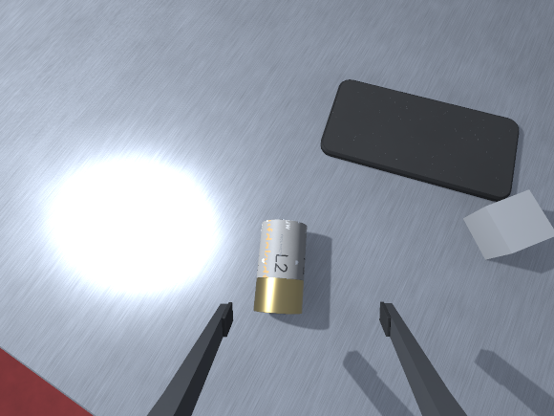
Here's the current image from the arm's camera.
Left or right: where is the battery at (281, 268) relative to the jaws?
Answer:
Left, no doubt.
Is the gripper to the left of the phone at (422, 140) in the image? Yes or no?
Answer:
yes
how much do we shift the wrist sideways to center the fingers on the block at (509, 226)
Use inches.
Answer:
About 5.3 in right, I think.
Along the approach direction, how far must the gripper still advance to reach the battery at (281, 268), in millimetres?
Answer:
51 mm ahead.
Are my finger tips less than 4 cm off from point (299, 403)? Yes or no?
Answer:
no
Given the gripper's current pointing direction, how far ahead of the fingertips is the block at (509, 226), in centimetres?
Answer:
I'd say 6.0 cm.
